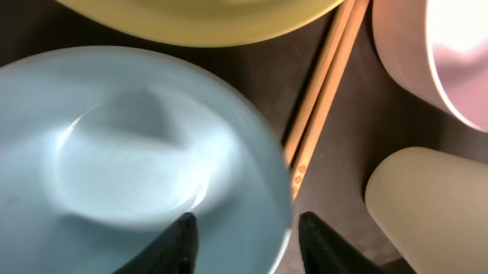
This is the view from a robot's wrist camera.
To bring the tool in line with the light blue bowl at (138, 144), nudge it left.
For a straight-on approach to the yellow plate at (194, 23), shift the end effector 2 cm to the left and 7 cm up.
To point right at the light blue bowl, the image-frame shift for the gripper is up.
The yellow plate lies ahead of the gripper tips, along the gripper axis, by 4 cm.
